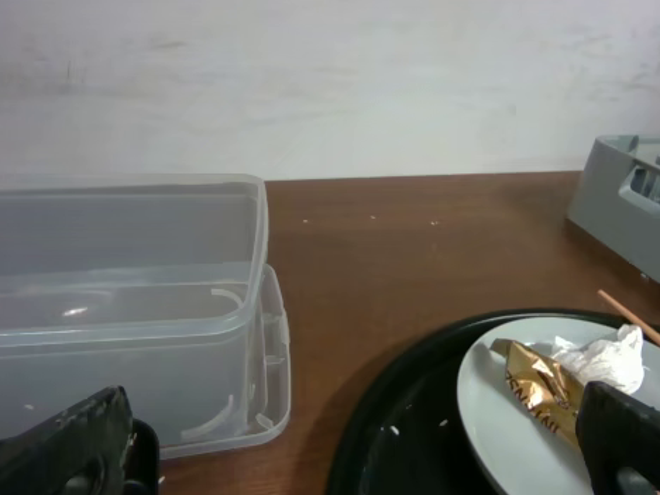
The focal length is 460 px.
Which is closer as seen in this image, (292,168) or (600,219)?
(600,219)

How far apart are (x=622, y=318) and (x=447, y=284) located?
15.0 centimetres

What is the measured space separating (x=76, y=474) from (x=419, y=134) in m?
0.611

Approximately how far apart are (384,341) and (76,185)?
268mm

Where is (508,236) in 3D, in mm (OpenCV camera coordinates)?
(210, -13, 523)

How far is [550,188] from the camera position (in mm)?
648

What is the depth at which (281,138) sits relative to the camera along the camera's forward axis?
0.604 meters

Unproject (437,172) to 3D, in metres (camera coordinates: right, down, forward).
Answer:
(0.161, -0.111, 0.671)

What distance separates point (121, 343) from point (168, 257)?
201 millimetres

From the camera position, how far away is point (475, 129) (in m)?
0.646

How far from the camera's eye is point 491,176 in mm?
676

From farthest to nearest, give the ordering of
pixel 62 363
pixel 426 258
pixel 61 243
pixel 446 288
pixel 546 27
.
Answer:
pixel 546 27 → pixel 426 258 → pixel 446 288 → pixel 61 243 → pixel 62 363

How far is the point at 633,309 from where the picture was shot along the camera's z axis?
40.7 cm

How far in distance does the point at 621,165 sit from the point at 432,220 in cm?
22.0

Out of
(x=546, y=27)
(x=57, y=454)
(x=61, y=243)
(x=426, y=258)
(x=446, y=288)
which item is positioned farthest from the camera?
(x=546, y=27)

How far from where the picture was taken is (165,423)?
0.820 ft

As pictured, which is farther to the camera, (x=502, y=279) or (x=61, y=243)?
(x=502, y=279)

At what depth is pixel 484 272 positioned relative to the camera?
0.454 metres

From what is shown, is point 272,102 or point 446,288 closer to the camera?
point 446,288

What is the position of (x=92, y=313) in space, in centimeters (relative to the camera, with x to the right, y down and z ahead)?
(-19.1, 5.3, 38.0)

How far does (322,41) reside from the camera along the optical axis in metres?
0.552

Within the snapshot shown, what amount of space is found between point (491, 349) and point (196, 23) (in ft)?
1.515

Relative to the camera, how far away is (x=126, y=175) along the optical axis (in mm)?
592
